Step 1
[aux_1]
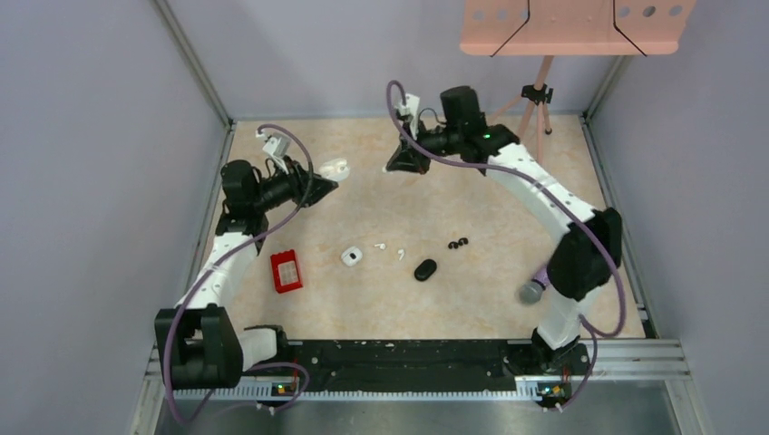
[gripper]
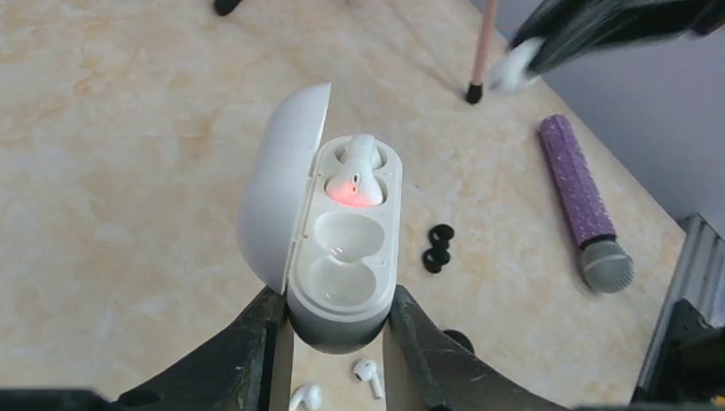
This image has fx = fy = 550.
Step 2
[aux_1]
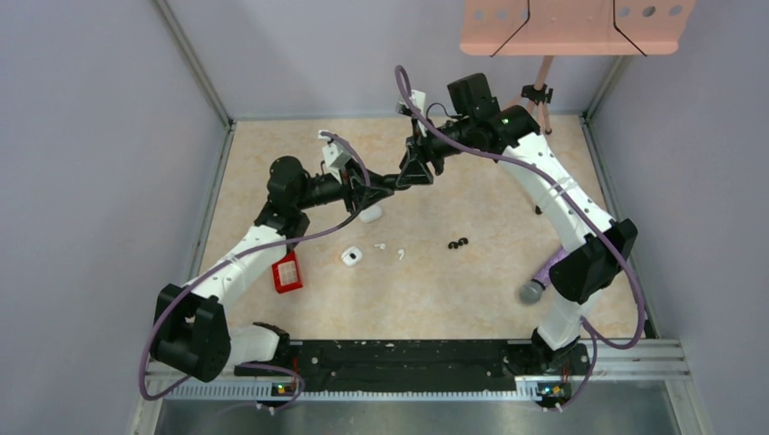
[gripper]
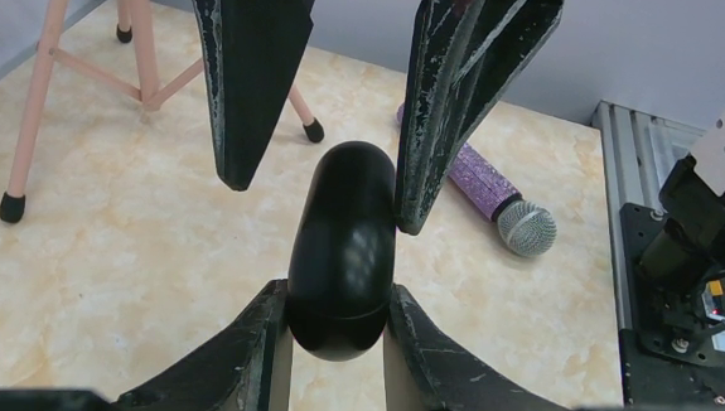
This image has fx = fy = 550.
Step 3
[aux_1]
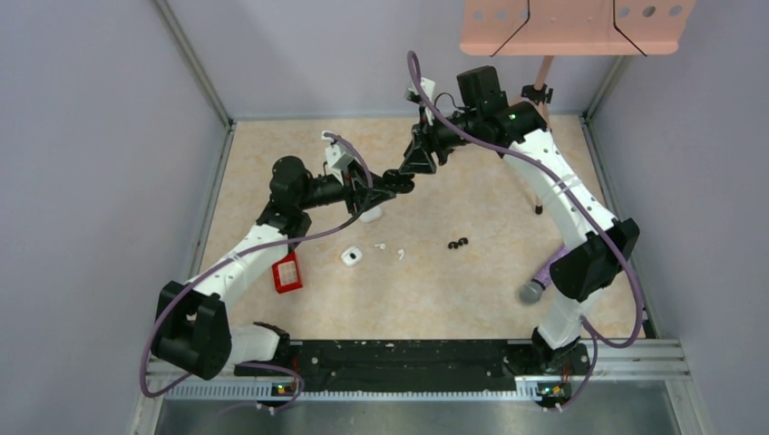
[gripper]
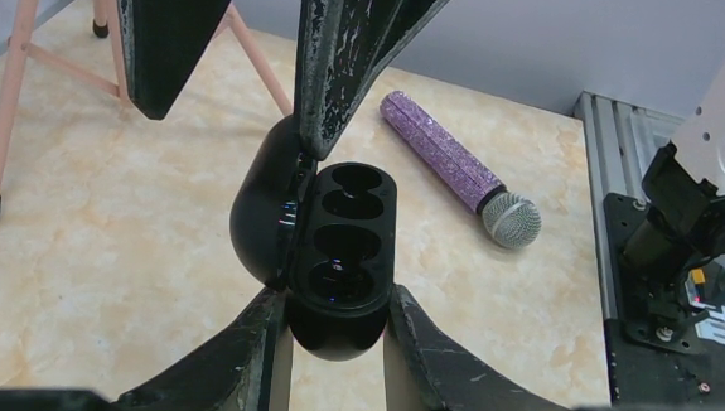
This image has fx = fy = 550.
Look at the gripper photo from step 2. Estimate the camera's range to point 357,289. 11.6 cm
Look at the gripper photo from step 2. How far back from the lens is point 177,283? 46.2 cm
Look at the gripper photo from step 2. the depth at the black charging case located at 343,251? 12.0 cm
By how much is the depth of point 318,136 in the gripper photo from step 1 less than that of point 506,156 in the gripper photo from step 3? 53.1 cm
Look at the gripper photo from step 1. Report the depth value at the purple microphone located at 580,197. 63.9 cm
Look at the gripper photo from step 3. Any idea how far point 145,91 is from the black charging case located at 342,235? 6.6 cm
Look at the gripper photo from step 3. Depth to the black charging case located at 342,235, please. 13.0 cm
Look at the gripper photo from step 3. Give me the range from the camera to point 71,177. 51.4 cm
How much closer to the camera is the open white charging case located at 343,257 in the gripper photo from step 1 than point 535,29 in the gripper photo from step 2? 2.8 cm
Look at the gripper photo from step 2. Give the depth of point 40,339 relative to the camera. 40.2 cm
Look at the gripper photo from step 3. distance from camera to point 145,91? 14.3 cm
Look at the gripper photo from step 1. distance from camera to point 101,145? 39.4 cm
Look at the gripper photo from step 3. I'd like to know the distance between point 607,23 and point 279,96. 44.4 cm
